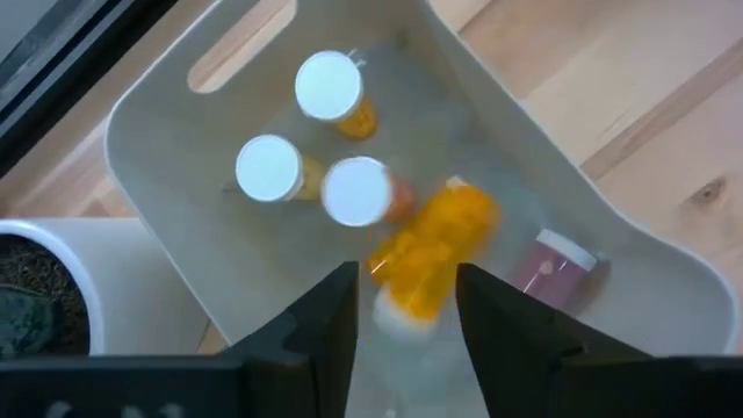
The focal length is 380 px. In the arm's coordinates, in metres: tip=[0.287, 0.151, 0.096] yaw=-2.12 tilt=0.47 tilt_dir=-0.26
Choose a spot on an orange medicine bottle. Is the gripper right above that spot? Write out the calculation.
Orange medicine bottle: pixel (435, 237)
Where the gripper would land: (418, 268)
Gap right in the image: about 0.009 m
Gap up in the image: about 0.015 m
Image right, in the arm's axes = (cos(yaw), sin(yaw)) = (cos(-2.12), sin(-2.12)) = (-0.522, -0.853)
Image up, in the arm's axes = (-sin(yaw), cos(yaw)) = (0.853, -0.522)
Move = gap right * image right + gap up * image up = 0.009 * (-0.522, -0.853) + 0.015 * (0.853, -0.522) = (0.008, -0.016) m
New position = tip + move = (0.287, 0.151) + (0.008, -0.016) = (0.295, 0.135) m
Distance to move = sqrt(0.008^2 + (-0.016)^2) = 0.018 m
Lined up (within 0.02 m)? 0.018 < 0.02, so yes
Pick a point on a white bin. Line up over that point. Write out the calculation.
White bin: pixel (163, 138)
Where the gripper would land: (418, 268)
Gap right in the image: about -0.107 m
Gap up in the image: about 0.055 m
Image right, in the arm's axes = (cos(yaw), sin(yaw)) = (cos(-2.12), sin(-2.12)) = (-0.522, -0.853)
Image up, in the arm's axes = (-sin(yaw), cos(yaw)) = (0.853, -0.522)
Move = gap right * image right + gap up * image up = -0.107 * (-0.522, -0.853) + 0.055 * (0.853, -0.522) = (0.103, 0.063) m
New position = tip + move = (0.287, 0.151) + (0.103, 0.063) = (0.390, 0.214) m
Distance to move = sqrt(0.103^2 + 0.063^2) = 0.121 m
Lined up before moving (within 0.02 m)? 0.121 >= 0.02, so no
